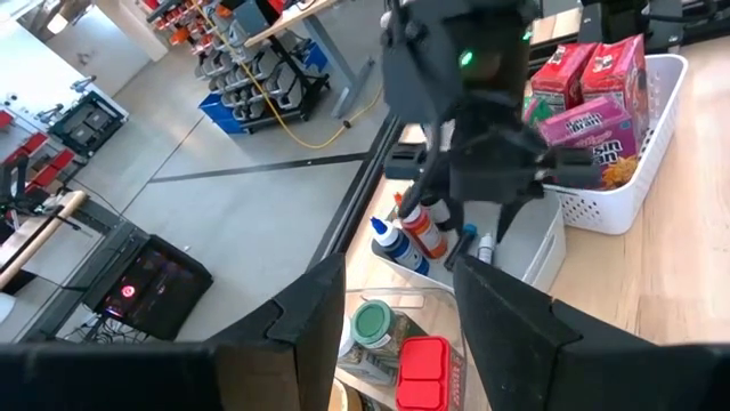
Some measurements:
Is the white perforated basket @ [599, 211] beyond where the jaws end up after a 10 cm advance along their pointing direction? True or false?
true

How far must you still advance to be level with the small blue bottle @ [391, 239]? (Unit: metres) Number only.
0.303

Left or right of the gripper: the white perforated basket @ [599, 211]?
right

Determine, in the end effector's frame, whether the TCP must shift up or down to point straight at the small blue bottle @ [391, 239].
down

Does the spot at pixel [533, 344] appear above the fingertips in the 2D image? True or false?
false

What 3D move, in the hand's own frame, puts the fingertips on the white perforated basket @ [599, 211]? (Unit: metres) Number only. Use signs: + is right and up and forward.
(0.222, -0.073, 0.250)

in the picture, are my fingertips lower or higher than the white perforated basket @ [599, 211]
lower

